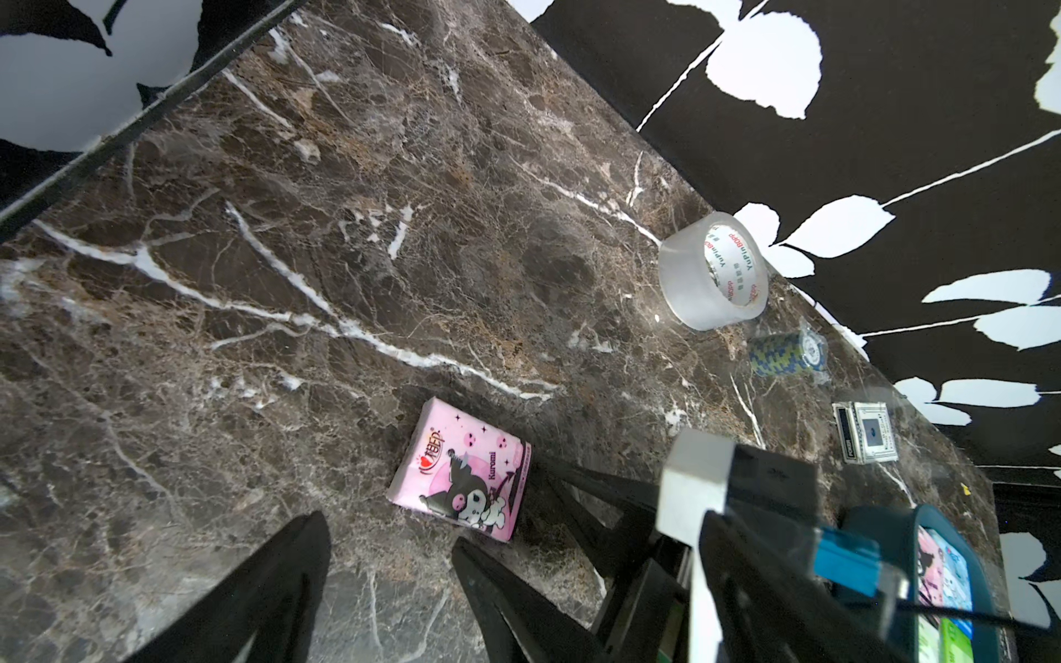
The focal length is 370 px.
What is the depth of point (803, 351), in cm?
35.3
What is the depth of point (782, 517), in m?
0.11
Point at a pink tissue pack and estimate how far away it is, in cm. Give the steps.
Position in the image: (462, 473)
Opposite edges: (409, 448), (522, 496)
Size in the image = √((522 - 409)² + (496 - 448)²) = 123 px
True size ≈ 7.0 cm
Distance = focal length × true size / size in the image = 370 × 7.0 / 123 = 21.1 cm
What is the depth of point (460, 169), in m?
0.28
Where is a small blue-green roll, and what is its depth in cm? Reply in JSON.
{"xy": [782, 353], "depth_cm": 36.5}
